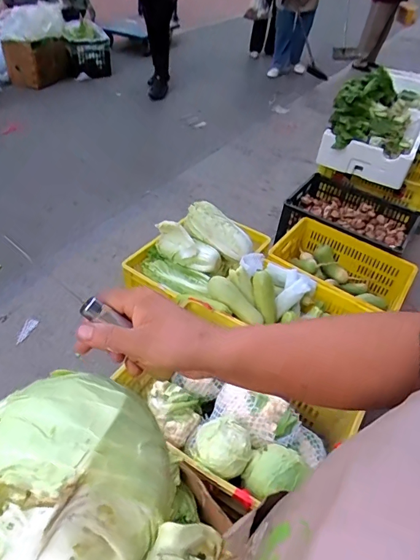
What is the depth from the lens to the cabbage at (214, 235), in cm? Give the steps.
Edge pixels: (189, 205), (248, 254)
Actual size across the line of sight ≈ 29.1 cm
Size in the image = √((248 − 189)² + (254 − 205)²) = 77 px
Focal length ≈ 410 px
Distance from the camera = focal length × actual size ÷ size in the image = 410 × 29.1 ÷ 77 = 154.9 cm
